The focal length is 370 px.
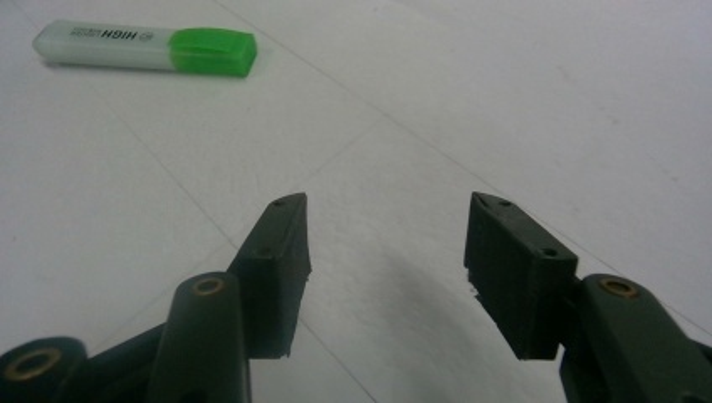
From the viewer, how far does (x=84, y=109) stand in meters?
0.187

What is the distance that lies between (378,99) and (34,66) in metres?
0.197

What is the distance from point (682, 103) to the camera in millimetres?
176

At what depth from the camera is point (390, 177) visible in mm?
160

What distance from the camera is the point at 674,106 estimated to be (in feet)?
0.574

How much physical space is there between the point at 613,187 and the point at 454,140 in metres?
0.069

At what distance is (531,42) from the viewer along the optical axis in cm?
20.2

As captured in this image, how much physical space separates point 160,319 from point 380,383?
82mm

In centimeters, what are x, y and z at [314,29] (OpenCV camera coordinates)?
(-2.4, -10.1, 21.4)

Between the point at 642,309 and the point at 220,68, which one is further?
the point at 220,68

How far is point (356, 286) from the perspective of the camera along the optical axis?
136mm

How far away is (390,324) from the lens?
5.07 inches

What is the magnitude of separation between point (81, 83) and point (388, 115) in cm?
16.9

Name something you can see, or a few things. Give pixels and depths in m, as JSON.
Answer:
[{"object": "green cap", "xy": [210, 51], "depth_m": 0.186}, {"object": "pale barrel", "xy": [104, 42], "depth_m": 0.192}]

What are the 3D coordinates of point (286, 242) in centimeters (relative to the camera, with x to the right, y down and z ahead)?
(-1.5, 0.9, 7.8)

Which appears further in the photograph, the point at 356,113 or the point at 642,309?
the point at 356,113

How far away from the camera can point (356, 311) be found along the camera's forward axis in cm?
13.2

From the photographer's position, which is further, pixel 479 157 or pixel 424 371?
pixel 479 157
